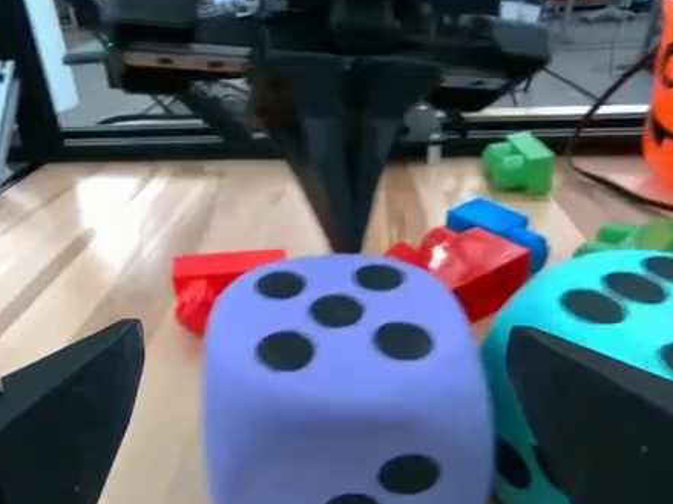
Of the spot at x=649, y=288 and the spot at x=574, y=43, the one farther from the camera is the spot at x=574, y=43.
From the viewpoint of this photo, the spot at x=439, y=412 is 12.9 cm away.
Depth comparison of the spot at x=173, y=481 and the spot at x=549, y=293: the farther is the spot at x=173, y=481.
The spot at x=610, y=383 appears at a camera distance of 8.3 cm.
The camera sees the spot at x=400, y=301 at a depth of 15.8 cm.
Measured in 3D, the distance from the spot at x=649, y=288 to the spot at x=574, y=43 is 575.3 cm.
